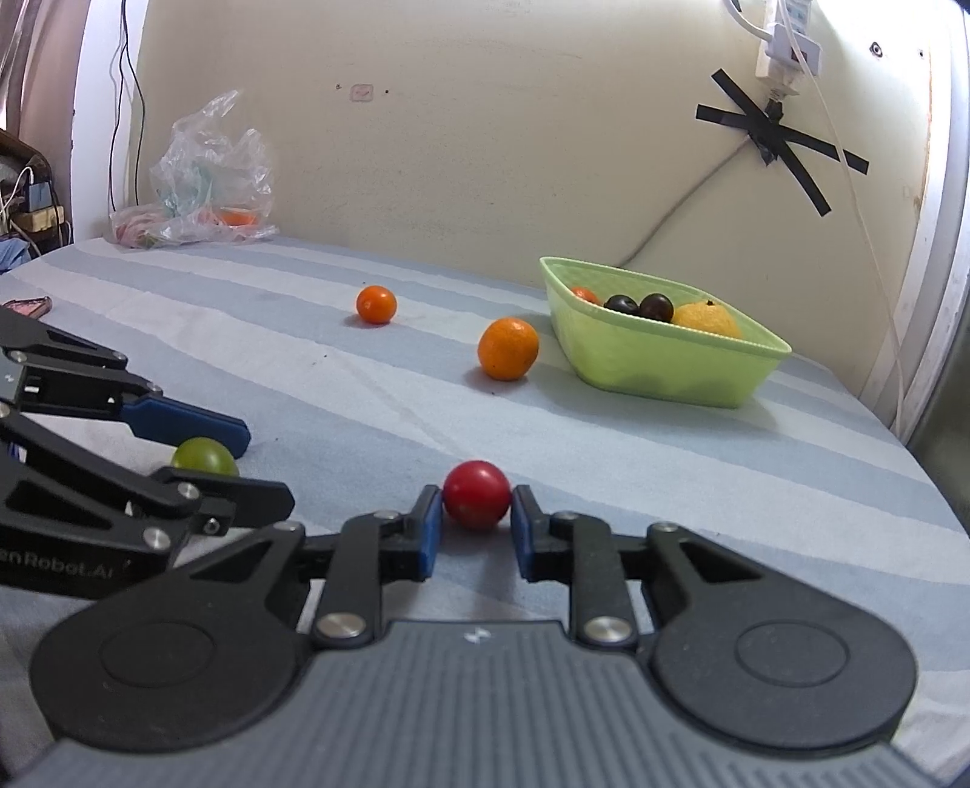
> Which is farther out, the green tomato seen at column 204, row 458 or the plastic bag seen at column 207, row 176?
plastic bag
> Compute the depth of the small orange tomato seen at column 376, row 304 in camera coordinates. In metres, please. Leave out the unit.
0.309
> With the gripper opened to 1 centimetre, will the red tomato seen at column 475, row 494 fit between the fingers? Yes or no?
No
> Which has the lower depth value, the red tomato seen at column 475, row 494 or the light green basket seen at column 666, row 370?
red tomato
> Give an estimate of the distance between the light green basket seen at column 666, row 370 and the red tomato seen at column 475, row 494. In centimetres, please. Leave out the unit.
16.8
